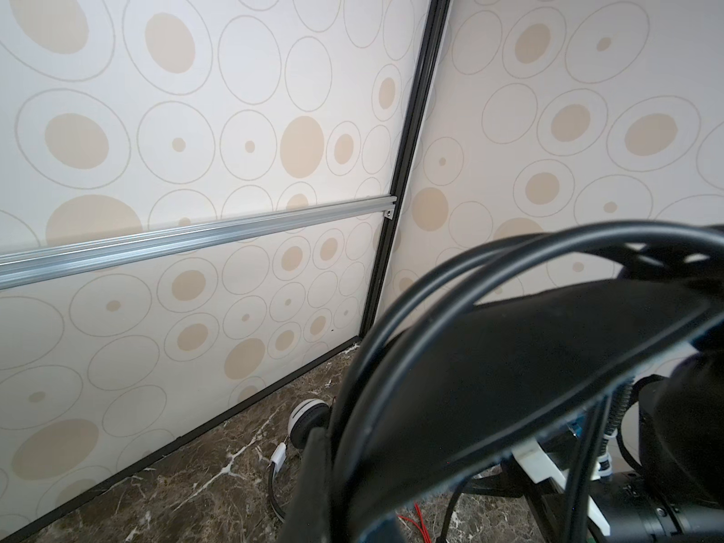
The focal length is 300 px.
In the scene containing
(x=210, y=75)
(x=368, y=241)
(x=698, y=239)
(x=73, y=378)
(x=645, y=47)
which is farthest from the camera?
(x=368, y=241)

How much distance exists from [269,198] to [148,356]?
0.343 meters

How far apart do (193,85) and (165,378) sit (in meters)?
0.481

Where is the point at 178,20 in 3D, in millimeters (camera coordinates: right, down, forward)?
(-228, -290, 357)

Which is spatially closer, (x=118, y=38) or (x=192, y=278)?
(x=118, y=38)

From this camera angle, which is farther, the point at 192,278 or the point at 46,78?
the point at 192,278

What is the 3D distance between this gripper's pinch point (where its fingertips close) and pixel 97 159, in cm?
45.1

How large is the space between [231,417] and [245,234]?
418mm

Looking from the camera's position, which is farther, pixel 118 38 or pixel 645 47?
pixel 645 47

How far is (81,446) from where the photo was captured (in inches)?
18.99

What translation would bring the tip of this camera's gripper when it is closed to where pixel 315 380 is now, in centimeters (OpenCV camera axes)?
(-12.0, 22.2, 71.0)

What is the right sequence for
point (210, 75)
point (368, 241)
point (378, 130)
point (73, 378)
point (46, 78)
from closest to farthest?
point (46, 78) < point (210, 75) < point (73, 378) < point (378, 130) < point (368, 241)

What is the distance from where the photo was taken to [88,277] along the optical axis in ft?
1.302

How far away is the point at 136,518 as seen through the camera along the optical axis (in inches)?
18.90

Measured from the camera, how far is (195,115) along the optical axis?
41.4 cm

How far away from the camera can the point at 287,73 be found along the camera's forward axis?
0.490m

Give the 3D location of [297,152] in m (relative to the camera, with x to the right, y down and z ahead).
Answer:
(-0.123, -0.211, 0.567)

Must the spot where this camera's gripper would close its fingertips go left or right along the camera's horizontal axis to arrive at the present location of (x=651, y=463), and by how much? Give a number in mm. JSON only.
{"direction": "right", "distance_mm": 232}

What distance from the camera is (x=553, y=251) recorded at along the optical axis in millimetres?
74

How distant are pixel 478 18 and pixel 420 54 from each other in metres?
0.123

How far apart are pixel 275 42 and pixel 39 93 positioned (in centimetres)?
30.2

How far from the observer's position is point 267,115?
49.2 cm

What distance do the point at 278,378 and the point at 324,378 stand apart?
4.93 inches

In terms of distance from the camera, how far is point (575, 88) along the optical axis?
0.569 meters

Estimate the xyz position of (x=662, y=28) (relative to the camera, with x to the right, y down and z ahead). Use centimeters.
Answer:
(44.2, -33.8, 48.9)

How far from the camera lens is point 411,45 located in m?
0.672

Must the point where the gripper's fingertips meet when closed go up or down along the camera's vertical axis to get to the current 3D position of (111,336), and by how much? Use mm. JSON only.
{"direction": "down", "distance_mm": 46}
